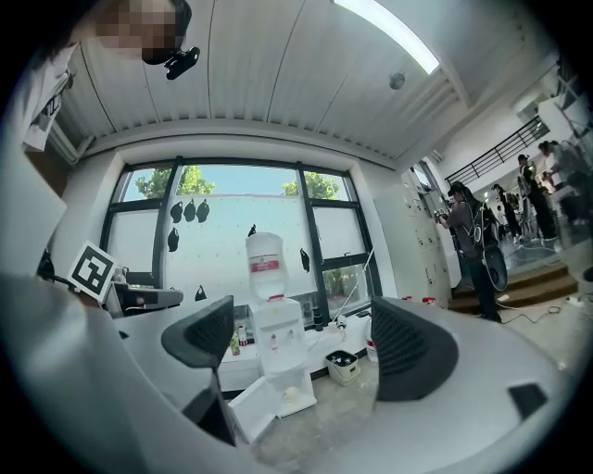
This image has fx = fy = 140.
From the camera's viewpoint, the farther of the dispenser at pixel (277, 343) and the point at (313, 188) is the point at (313, 188).
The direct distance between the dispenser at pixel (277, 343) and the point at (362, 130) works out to 2.83 m.
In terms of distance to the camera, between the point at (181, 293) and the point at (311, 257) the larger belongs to the point at (311, 257).
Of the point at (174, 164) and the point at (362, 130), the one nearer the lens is the point at (174, 164).
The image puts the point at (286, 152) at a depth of 1.82 m.
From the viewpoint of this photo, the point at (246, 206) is 1.63 m away.
